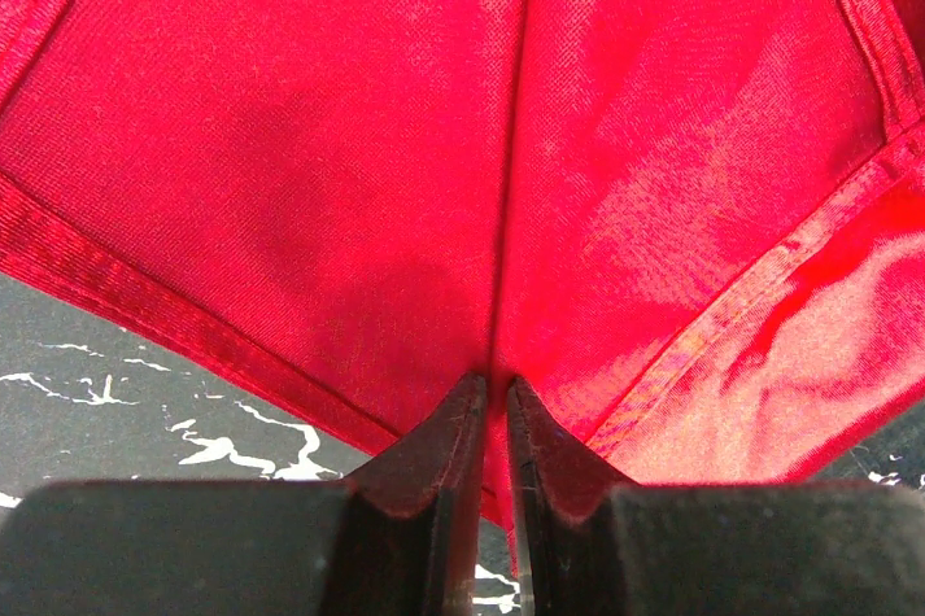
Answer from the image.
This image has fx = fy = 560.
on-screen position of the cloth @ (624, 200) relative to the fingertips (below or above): above
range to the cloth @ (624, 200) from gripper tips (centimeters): 6
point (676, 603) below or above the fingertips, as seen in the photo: below
